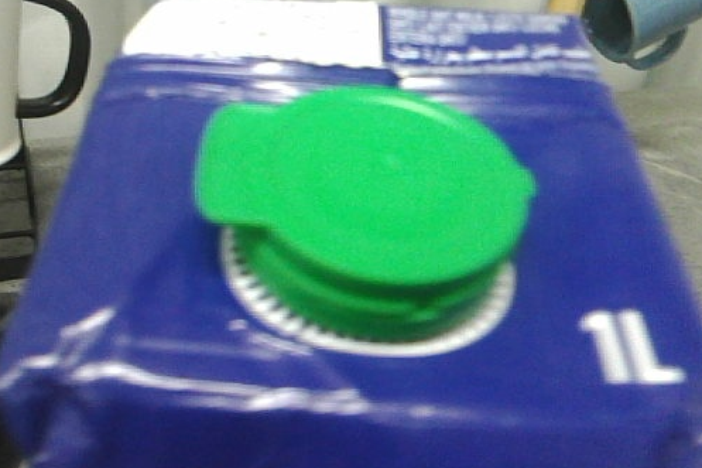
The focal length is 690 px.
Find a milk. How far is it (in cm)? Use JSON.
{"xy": [362, 347], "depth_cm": 6.5}
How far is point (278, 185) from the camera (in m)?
0.067
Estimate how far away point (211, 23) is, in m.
0.099
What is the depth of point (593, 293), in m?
0.071
